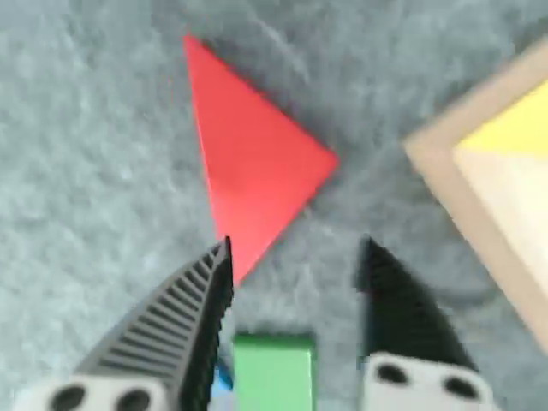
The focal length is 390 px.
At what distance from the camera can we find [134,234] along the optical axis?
152 mm

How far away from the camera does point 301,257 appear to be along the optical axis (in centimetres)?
15.0

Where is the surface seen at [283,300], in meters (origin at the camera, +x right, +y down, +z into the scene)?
(0.008, 0.041, 0.159)

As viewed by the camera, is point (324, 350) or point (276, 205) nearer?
point (276, 205)

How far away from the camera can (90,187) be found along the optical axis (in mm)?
148

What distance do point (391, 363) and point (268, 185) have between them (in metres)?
0.079

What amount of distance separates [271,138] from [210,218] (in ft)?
0.127

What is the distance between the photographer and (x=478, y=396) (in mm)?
70

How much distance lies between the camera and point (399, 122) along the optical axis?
13.2 cm

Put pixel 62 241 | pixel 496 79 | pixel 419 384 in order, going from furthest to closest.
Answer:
pixel 62 241, pixel 496 79, pixel 419 384

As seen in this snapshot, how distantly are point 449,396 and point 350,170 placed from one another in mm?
83

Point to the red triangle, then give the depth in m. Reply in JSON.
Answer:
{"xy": [249, 167], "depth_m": 0.139}

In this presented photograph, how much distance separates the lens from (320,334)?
0.543ft

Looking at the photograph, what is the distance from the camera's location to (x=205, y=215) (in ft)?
0.481

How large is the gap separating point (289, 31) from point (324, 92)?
0.022 meters

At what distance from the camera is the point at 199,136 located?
135 millimetres

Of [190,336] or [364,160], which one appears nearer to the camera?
[190,336]

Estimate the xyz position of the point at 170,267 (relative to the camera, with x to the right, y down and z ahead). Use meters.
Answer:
(-0.038, 0.027, 0.155)
